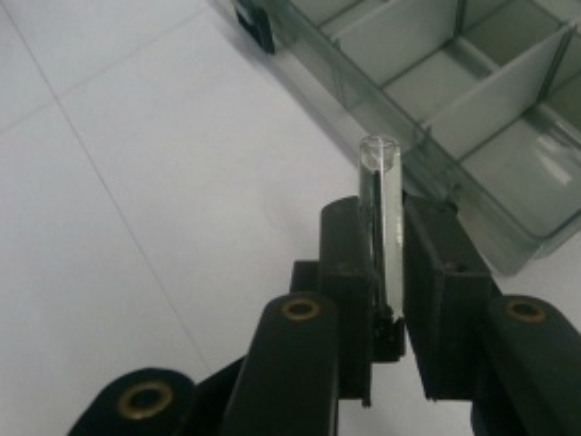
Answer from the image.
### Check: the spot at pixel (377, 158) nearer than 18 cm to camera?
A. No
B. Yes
B

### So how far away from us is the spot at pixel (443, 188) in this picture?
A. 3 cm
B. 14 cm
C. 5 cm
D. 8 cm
B

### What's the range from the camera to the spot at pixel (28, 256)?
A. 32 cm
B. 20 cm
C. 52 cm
B

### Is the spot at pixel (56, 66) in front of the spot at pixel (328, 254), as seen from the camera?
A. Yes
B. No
B

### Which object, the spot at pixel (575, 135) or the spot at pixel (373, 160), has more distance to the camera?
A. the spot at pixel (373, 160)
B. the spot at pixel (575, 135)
B

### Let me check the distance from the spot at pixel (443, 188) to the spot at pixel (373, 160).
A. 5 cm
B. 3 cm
A

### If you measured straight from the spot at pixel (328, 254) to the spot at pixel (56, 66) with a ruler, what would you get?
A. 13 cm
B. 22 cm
B

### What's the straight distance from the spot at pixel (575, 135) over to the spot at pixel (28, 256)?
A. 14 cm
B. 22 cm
B

